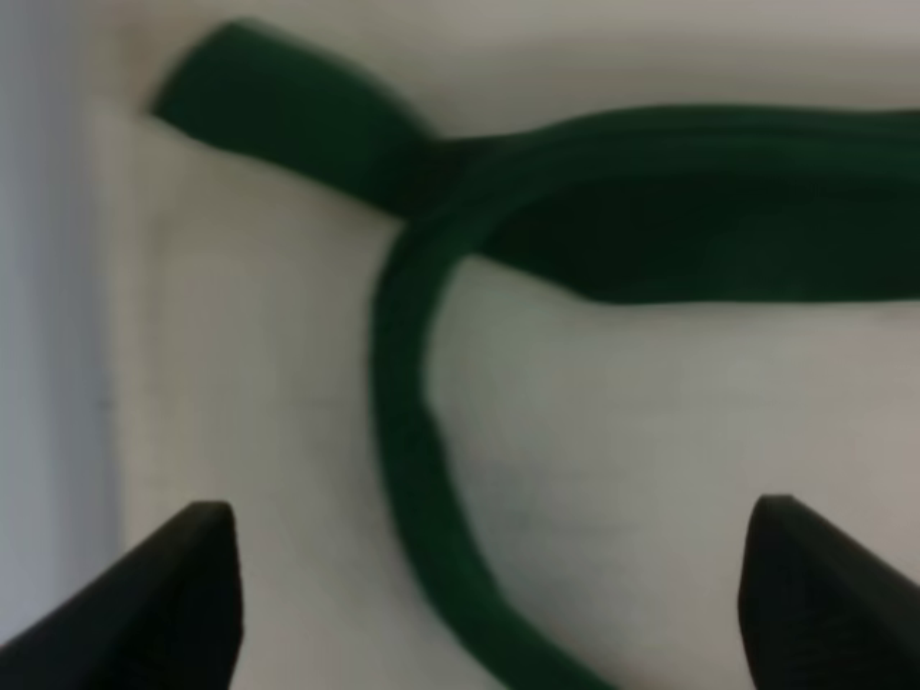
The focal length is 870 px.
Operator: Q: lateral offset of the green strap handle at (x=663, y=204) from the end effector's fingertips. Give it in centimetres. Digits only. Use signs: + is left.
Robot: -4.7
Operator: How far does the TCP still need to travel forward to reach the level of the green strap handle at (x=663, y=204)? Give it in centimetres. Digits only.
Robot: 11.5
